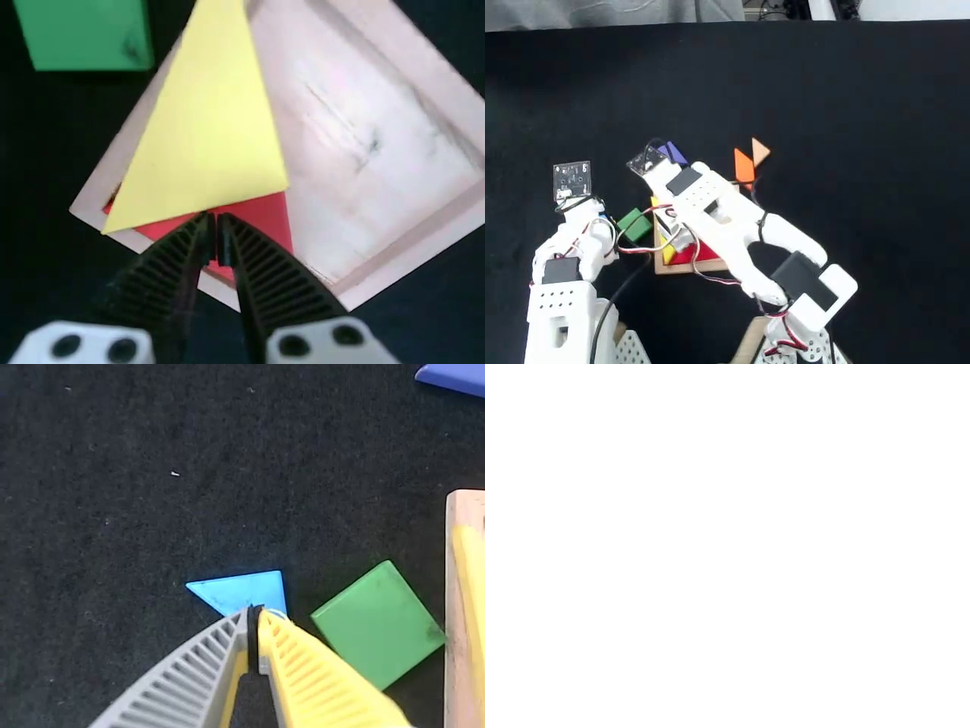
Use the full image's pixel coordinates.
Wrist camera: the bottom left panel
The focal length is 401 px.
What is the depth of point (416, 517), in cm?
15.4
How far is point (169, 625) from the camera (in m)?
0.145
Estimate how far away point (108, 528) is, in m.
0.150
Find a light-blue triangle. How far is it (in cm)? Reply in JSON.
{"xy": [243, 593], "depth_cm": 14.1}
